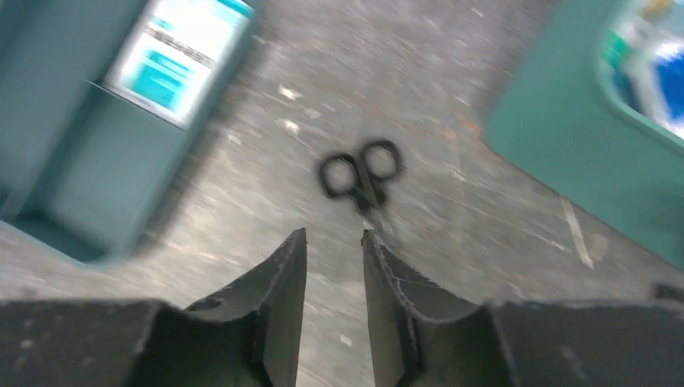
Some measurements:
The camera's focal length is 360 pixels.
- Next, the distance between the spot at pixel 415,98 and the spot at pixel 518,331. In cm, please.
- around 25.1 cm
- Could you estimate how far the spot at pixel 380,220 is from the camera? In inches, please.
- around 10.2 in
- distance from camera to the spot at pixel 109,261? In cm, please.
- around 24.9 cm
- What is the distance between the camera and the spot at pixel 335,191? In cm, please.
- around 25.9 cm
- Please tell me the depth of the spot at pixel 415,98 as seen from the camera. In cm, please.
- around 26.6 cm
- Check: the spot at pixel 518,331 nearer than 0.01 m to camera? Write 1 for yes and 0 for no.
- 0
